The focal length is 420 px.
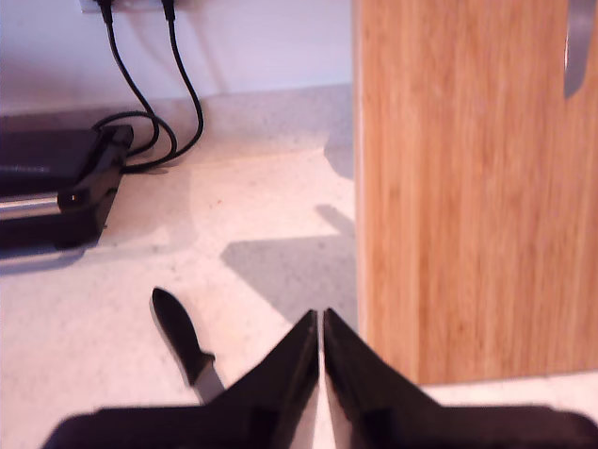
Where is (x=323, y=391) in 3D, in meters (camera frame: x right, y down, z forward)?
(0.018, 0.126, 0.317)

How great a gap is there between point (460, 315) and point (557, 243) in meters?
0.085

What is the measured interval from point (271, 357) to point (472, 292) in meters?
0.242

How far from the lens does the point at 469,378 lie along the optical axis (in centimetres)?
31.6

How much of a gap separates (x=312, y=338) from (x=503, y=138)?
0.231 m

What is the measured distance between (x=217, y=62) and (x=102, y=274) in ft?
1.183

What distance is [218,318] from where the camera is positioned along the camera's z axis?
1.279ft

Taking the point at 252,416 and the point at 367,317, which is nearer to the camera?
the point at 252,416

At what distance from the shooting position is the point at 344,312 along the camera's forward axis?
39.0 centimetres

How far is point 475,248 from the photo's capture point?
0.295 m

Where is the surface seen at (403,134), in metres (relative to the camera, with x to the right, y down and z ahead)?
(0.067, -0.058, 0.275)

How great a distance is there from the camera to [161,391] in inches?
12.73

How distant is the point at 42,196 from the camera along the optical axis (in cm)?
39.1

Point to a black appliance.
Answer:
(55, 187)

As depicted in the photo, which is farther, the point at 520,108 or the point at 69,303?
the point at 69,303

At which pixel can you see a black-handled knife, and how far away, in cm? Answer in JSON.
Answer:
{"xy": [182, 339], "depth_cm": 35.3}

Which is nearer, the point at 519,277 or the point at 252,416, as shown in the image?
the point at 252,416

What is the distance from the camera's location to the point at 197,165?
68.9 centimetres

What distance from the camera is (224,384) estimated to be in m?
0.326

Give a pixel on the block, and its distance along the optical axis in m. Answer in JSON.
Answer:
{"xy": [469, 207], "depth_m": 0.288}
